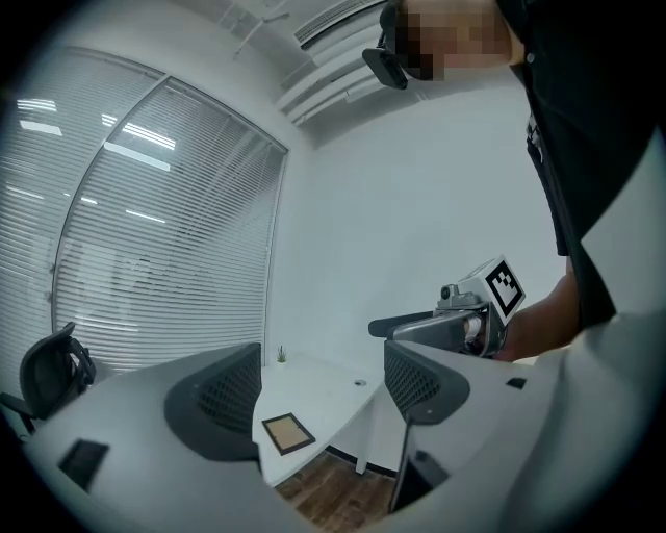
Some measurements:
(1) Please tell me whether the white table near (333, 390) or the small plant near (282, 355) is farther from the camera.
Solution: That's the small plant.
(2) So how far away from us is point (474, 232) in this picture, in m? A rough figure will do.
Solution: Somewhere near 0.62 m.
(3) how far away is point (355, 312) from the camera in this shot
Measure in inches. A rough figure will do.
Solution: The camera is 35 in from point (355, 312).
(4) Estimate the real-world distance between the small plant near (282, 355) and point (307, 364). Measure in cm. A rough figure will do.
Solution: About 19 cm apart.
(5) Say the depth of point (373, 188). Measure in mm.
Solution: That's 974 mm.
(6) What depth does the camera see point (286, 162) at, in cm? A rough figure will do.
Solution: Depth: 111 cm.
